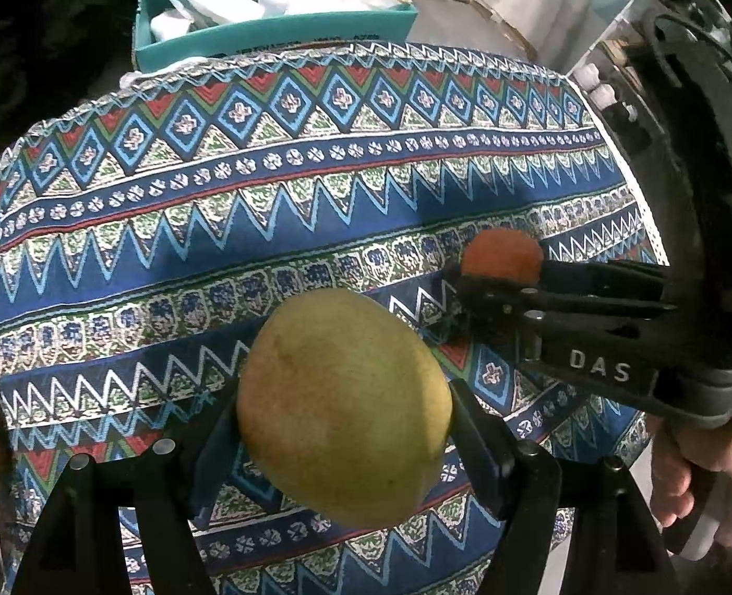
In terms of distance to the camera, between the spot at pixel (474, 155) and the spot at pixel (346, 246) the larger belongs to the spot at pixel (474, 155).
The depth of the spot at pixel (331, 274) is 175 millimeters.
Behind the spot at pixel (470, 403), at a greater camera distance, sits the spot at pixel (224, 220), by 68 millimeters.
